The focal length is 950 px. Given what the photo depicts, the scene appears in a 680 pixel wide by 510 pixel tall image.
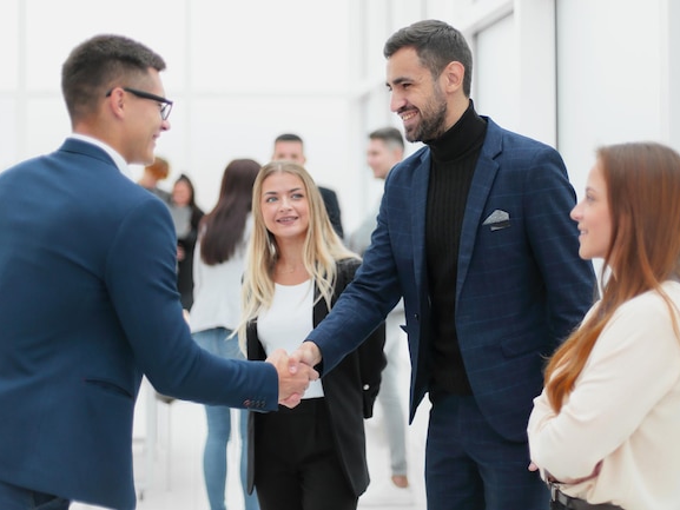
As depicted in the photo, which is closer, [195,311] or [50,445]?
[50,445]

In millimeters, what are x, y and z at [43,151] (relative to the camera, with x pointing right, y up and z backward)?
(-3564, 1245, -11456)

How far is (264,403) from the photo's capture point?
2219 mm

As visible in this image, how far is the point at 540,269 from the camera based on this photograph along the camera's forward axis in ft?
7.39

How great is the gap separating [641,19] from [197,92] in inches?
339

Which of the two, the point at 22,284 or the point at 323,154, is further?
the point at 323,154

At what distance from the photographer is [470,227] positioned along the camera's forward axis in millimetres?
2255

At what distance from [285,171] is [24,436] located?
62.6 inches

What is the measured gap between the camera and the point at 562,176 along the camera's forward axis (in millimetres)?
2258

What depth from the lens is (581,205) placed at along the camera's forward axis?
1819mm

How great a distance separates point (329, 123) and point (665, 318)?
404 inches

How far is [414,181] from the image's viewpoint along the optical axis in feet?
8.03

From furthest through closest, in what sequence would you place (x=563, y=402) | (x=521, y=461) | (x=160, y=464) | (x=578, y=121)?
1. (x=160, y=464)
2. (x=578, y=121)
3. (x=521, y=461)
4. (x=563, y=402)

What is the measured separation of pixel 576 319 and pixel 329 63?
32.2 ft

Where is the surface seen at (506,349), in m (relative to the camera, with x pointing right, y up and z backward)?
(0.39, -0.22, -2.24)

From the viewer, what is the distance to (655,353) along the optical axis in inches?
62.2

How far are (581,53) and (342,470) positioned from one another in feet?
7.47

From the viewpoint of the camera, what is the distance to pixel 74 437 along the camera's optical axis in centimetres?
177

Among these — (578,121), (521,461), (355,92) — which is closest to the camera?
(521,461)

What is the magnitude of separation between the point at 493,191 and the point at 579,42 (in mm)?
2137

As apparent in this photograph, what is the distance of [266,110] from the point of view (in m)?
11.5

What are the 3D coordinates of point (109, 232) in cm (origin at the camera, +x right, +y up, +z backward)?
(-43, 4, -180)

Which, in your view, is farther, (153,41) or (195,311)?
(153,41)
